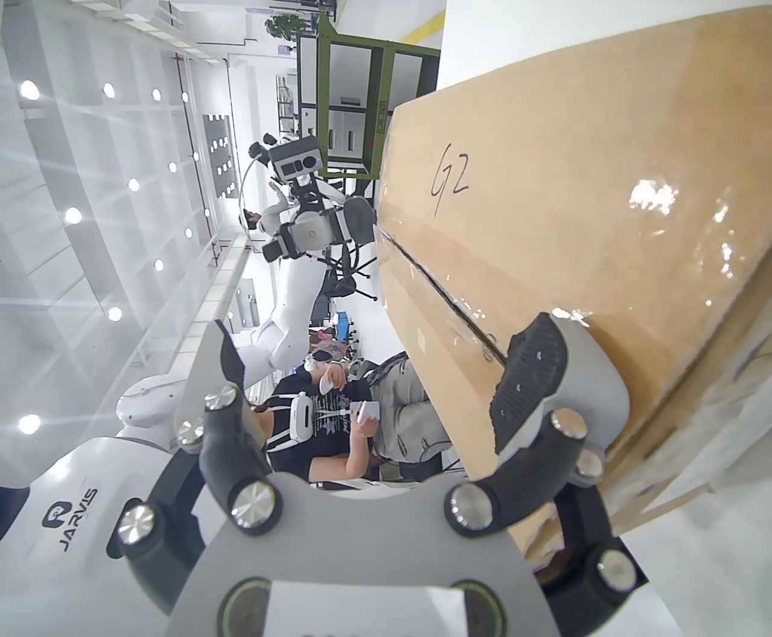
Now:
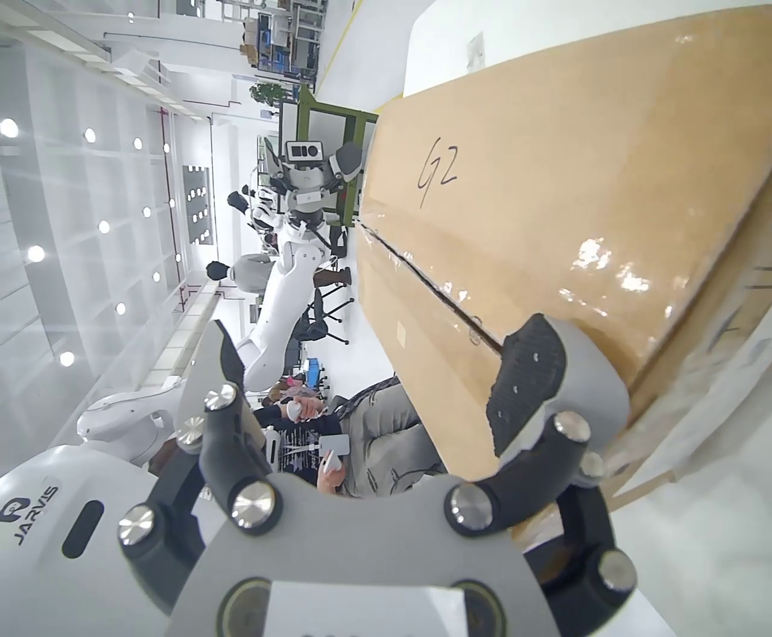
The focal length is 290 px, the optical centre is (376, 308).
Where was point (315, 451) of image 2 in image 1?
[346, 416]
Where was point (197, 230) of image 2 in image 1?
[223, 183]
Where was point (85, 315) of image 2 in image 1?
[127, 272]
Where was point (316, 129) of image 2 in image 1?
[338, 66]
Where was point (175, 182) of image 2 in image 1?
[197, 133]
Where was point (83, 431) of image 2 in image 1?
[124, 415]
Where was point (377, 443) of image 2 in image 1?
[407, 411]
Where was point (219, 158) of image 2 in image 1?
[239, 104]
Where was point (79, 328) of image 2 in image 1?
[123, 285]
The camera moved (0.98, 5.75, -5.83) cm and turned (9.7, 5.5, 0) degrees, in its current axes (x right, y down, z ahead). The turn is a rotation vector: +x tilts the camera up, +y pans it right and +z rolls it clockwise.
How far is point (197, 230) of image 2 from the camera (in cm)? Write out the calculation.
Same point in image 1: (223, 183)
Lens distortion: small
Corrected for the turn = (223, 183) rotated by (-9.7, -5.5, 0) degrees = (196, 233)
Disparity in y = 233 − 230 = 3 px, too small to triangulate
Depth ≈ 621.8 cm
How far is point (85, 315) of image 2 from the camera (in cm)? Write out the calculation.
Same point in image 1: (127, 272)
Lens distortion: too large to triangulate
Depth ≈ 419.8 cm
